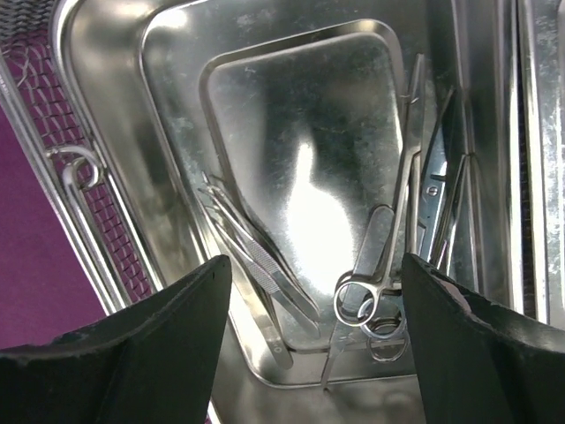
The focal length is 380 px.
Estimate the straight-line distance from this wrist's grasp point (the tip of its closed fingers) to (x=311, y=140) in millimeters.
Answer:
67

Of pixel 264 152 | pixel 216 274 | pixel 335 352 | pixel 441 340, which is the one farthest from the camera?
pixel 335 352

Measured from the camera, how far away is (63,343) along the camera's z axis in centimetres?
7.3

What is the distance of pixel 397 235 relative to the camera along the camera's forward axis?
195 millimetres

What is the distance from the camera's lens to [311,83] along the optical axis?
178 millimetres

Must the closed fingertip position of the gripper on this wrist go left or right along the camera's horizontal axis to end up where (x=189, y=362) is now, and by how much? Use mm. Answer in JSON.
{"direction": "left", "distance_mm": 37}

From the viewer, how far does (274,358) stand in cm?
24.3

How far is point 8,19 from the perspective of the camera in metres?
0.137

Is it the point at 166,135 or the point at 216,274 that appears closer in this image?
the point at 216,274

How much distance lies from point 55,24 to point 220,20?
65 millimetres

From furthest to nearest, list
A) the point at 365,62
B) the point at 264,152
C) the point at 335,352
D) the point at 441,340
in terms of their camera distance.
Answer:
the point at 335,352, the point at 264,152, the point at 365,62, the point at 441,340

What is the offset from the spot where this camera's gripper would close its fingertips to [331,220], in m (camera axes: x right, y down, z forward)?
(0.014, -0.015, 0.052)

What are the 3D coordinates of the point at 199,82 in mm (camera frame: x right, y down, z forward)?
(-39, -62, 188)

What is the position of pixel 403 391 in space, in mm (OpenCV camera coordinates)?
(77, 114, 234)

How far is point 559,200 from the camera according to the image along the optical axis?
17.4 cm

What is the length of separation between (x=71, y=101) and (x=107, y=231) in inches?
2.06

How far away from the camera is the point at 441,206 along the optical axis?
0.186 metres

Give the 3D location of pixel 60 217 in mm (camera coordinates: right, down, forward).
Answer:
(-84, 2, 154)

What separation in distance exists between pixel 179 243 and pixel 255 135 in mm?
68

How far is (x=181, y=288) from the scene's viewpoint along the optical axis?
0.354 ft

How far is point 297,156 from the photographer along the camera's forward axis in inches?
7.55

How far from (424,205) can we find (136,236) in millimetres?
137

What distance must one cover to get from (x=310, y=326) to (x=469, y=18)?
0.179m

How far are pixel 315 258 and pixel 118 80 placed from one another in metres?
0.129

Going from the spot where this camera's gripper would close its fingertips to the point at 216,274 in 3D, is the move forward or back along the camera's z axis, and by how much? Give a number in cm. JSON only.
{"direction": "back", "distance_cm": 2.3}

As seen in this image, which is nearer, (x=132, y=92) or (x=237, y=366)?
(x=132, y=92)

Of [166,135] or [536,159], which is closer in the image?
[536,159]
